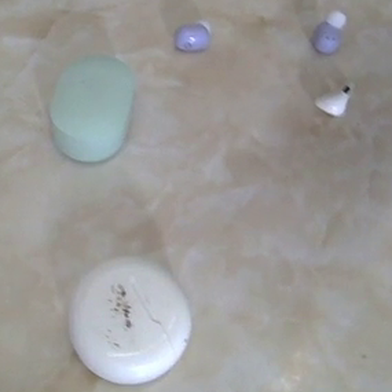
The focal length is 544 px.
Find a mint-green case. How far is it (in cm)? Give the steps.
Position in the image: (94, 106)
Endpoints: (92, 57), (92, 163)
Apparent size = 163 - 57 = 106 px
Physical size ~ 5.8 cm
Depth = focal length * physical size / apparent size = 544 * 5.8 / 106 = 29.8 cm
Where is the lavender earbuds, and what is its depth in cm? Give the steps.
Position in the image: (191, 37)
Endpoints: (175, 37), (211, 37)
Apparent size = 211 - 175 = 36 px
Physical size ~ 2.2 cm
Depth = focal length * physical size / apparent size = 544 * 2.2 / 36 = 33.2 cm
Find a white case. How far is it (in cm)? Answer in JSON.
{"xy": [128, 318], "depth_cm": 20.7}
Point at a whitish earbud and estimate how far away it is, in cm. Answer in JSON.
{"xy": [333, 102], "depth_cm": 29.7}
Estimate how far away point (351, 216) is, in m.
0.27
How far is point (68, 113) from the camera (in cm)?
26.9
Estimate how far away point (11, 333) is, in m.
0.22
